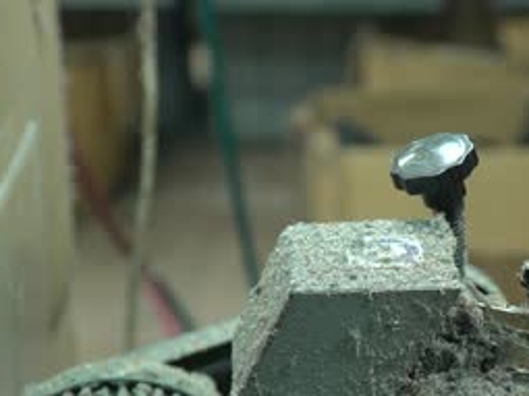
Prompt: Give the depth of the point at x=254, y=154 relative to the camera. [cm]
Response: 445.1 cm

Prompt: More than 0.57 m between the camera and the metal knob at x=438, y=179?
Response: yep

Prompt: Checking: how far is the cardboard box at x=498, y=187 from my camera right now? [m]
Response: 3.141 m

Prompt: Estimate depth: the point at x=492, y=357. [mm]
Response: 1284 mm

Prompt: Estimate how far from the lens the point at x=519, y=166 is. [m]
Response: 3.141 m

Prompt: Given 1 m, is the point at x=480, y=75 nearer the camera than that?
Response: nope

